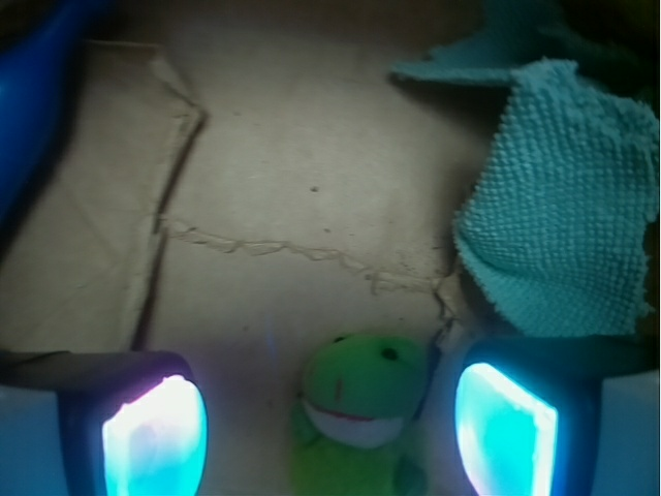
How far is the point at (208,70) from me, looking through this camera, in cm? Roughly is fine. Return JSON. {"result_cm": 13}
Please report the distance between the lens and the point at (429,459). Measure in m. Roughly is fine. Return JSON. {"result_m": 0.13}
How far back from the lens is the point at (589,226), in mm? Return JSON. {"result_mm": 87}
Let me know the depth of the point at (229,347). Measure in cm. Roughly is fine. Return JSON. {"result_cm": 13}
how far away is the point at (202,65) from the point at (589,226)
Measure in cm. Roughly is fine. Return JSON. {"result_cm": 15}
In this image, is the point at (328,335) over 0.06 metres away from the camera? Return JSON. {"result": true}
